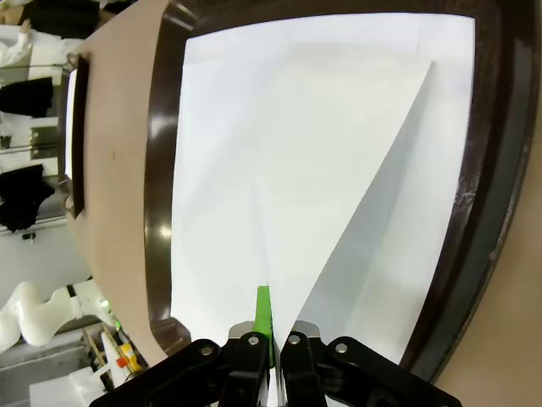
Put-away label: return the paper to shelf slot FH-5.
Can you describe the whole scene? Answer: A dark, shiny tray lined with white paper sits on a tan surface, and a black gripper is lifting a sheet by its edge. Off to the left there is part of another dark-edged tray, along with a white robot arm and some clutter in the background.
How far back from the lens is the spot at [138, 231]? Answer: 0.388 m
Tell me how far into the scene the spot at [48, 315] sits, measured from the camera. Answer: 0.729 m
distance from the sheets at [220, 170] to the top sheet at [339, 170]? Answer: 0.106 m
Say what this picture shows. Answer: A gripper is holding the edge of a white sheet above a dark brown tray with more white paper in it.
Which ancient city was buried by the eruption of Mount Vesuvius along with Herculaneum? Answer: Pompeii
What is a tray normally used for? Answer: A tray is normally used for holding or carrying things.
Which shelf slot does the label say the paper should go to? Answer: Slot FH-5
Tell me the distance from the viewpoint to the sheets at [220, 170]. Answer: 0.235 m
